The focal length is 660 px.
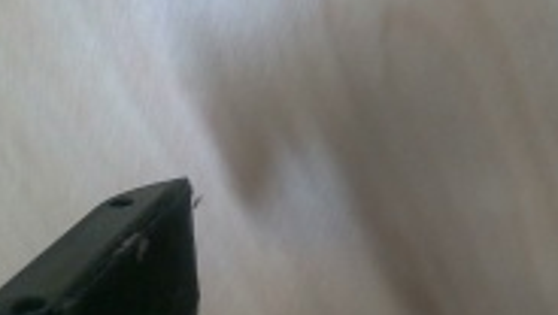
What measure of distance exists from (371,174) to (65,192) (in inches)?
2.25

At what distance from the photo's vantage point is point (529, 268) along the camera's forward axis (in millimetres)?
117

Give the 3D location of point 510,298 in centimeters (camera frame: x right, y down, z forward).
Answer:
(4.4, 2.7, 12.0)

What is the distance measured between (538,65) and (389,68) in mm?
25

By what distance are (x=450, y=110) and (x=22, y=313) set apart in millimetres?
72

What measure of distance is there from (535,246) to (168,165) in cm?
6.9

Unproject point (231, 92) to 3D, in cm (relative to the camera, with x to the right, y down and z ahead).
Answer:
(-0.7, -1.1, 11.7)

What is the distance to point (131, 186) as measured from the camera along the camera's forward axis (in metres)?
0.13

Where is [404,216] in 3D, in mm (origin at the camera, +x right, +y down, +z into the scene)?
(23, 11, 118)

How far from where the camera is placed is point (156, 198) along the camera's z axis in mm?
89

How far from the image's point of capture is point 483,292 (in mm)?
120

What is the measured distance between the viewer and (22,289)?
2.72 inches

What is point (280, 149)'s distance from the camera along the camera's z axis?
11.9 cm

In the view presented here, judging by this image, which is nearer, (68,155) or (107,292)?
(107,292)

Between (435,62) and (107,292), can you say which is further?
(435,62)

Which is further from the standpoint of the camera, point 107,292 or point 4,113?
point 4,113

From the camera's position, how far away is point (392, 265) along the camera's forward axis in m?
0.12

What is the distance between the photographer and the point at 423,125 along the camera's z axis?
112 mm

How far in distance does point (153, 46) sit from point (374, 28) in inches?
1.48

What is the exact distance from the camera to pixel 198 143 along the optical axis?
0.12 meters

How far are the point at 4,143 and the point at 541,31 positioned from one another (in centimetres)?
9.7
